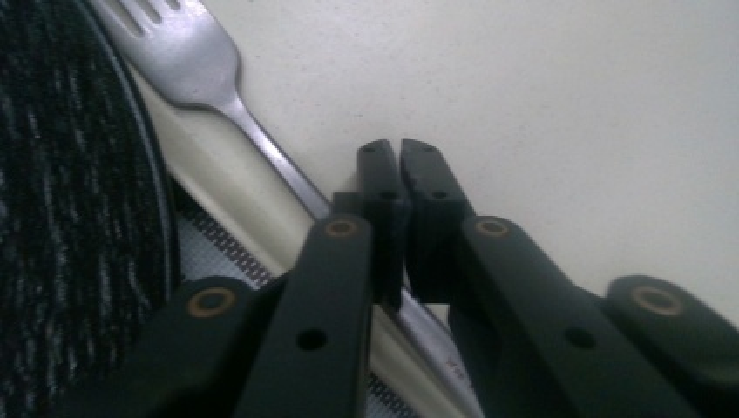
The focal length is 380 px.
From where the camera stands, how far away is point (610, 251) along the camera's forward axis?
124 millimetres

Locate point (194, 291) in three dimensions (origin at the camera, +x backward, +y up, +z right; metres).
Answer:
(-0.065, -0.014, -0.030)

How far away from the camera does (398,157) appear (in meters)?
0.104

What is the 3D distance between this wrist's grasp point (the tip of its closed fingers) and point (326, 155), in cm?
2.0

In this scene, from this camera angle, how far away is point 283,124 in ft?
0.347

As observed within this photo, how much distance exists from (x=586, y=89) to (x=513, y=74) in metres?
0.026

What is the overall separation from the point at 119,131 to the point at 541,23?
12.0 cm

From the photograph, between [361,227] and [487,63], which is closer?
[361,227]

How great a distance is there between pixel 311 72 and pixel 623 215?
110 millimetres

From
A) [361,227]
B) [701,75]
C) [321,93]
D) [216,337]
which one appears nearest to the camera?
[216,337]

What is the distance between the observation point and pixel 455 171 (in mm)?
115

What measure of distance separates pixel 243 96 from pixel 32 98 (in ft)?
0.147

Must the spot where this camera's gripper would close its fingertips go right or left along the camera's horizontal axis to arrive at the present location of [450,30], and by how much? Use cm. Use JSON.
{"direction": "right", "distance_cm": 1.9}

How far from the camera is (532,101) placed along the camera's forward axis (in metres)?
0.117

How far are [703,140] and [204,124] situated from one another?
0.527ft

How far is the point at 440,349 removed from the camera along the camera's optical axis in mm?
111

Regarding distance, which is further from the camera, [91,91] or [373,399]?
[373,399]

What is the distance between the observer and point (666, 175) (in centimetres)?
12.6

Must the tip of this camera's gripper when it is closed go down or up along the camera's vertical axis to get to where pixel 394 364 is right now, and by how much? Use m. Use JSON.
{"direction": "down", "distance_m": 0.051}

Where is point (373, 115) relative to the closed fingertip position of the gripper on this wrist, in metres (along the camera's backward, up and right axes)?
(-0.002, 0.023, -0.003)

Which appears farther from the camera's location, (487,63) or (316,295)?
(487,63)

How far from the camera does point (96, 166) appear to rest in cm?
8.1

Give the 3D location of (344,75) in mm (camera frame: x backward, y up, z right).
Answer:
(-108, 38, -7)

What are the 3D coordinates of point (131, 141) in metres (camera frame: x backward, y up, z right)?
(-0.080, 0.014, -0.051)

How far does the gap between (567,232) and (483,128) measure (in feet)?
0.143

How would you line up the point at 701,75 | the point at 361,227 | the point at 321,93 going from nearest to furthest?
the point at 361,227, the point at 321,93, the point at 701,75

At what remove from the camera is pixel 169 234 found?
3.20 inches
